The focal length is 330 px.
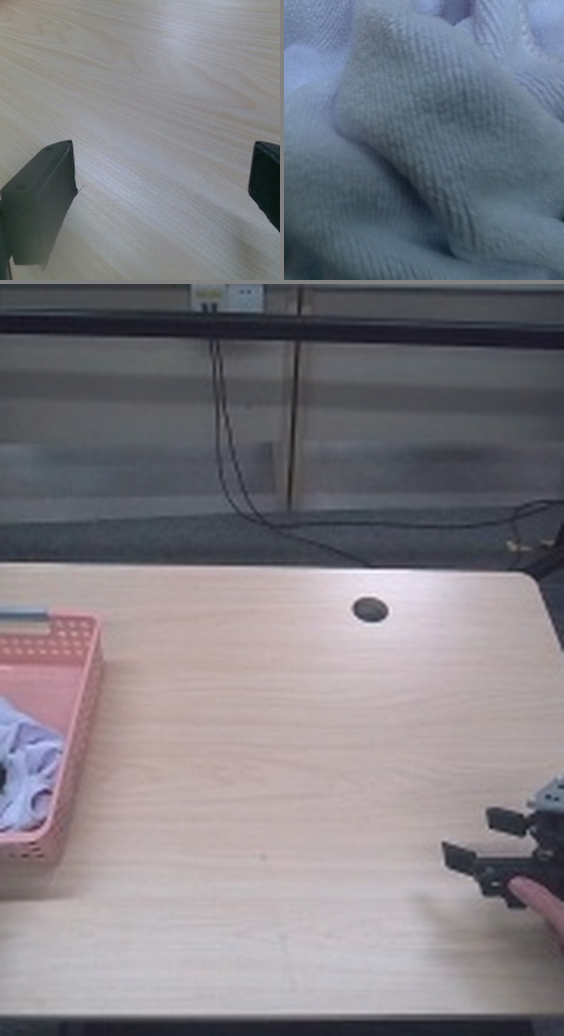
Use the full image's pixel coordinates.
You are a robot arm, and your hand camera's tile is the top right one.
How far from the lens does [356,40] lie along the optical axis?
68 millimetres

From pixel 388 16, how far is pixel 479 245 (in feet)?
0.16

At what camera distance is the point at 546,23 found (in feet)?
0.32

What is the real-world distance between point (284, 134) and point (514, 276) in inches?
2.34

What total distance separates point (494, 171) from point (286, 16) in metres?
0.06

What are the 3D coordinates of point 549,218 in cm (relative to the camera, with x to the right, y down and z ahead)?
(2.7, 1.7, 8.0)

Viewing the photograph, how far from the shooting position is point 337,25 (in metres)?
0.09

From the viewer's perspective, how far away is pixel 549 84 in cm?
7.8

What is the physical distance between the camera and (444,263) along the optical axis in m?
0.07

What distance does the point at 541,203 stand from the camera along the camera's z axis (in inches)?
3.09

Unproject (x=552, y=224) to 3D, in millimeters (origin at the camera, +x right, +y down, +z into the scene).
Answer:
(27, 18, 79)

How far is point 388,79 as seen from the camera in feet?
0.21

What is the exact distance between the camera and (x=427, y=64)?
64 millimetres
